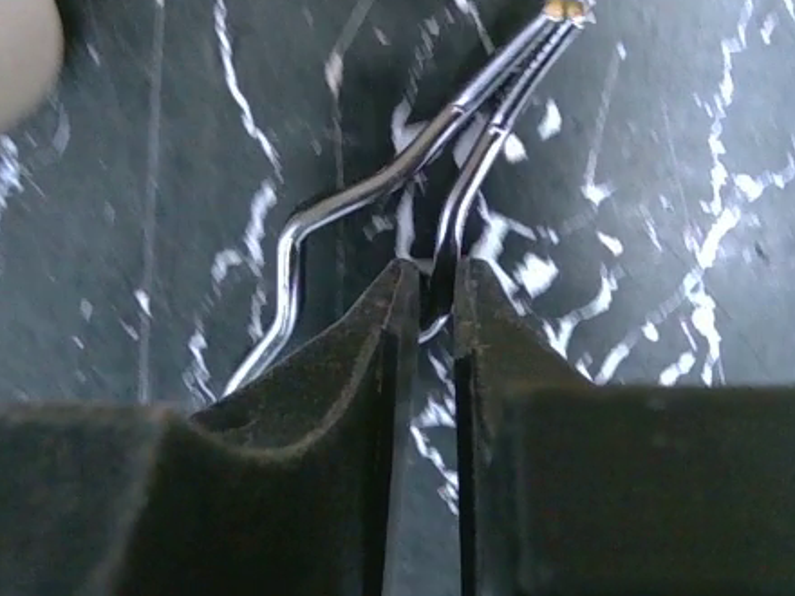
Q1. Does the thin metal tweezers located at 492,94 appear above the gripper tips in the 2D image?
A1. Yes.

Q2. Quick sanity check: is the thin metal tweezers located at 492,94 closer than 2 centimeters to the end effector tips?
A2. No.

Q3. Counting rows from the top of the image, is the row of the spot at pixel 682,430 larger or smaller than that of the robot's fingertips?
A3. Larger.

